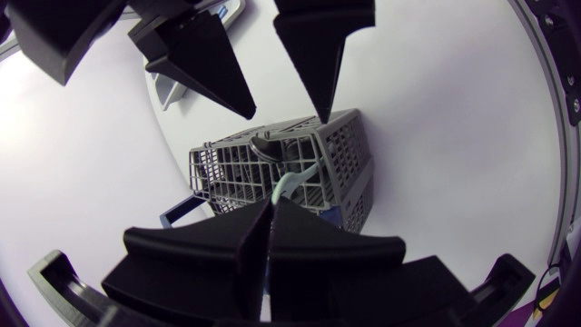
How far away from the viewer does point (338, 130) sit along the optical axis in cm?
18.2

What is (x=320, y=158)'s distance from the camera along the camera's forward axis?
0.153 metres

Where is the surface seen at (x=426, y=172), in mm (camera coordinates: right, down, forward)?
(178, 29, 208)

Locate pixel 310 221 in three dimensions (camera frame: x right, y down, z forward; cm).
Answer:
(1.0, 2.5, 6.7)

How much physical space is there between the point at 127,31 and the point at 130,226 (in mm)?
915

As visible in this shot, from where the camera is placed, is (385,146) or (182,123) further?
(182,123)

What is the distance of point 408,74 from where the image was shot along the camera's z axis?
18.8cm

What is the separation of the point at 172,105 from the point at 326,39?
601 mm

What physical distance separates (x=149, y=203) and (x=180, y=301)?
2.261 ft

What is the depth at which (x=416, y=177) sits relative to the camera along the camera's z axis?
0.218 m

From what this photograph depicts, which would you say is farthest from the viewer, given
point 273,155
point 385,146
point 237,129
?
point 237,129

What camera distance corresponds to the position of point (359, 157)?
0.696 ft

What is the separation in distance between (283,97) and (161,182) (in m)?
0.558

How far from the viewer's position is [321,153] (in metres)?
0.153

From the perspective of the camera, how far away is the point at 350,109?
241mm

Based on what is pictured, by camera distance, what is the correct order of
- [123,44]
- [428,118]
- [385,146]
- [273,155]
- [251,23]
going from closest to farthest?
[273,155] < [428,118] < [385,146] < [251,23] < [123,44]

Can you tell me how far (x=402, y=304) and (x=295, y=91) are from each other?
283mm

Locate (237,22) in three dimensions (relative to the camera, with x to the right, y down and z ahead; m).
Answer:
(-0.077, -0.217, 0.302)

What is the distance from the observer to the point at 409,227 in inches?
9.48

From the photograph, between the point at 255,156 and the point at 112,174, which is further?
the point at 112,174

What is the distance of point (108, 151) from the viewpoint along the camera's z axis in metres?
0.518

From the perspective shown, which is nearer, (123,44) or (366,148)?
(366,148)

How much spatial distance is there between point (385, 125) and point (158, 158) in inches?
27.72
